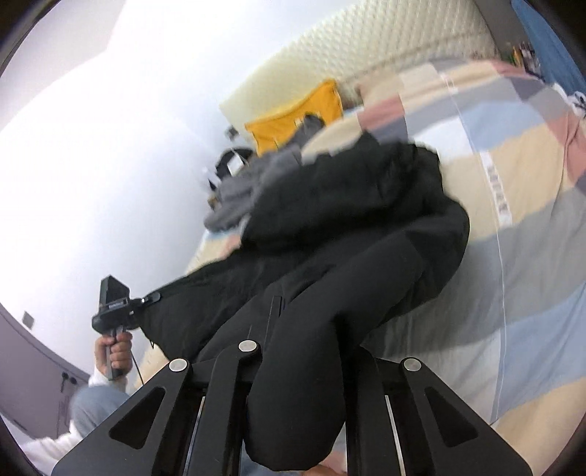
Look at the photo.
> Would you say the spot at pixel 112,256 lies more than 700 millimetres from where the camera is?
Yep.
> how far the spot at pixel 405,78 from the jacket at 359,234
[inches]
32.8 inches
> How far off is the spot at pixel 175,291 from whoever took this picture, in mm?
Estimated at 377 millimetres.
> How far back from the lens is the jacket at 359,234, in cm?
It's about 37.3 centimetres away.
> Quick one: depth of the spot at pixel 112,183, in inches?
46.3 inches, roughly.
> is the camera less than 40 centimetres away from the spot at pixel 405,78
Nope.
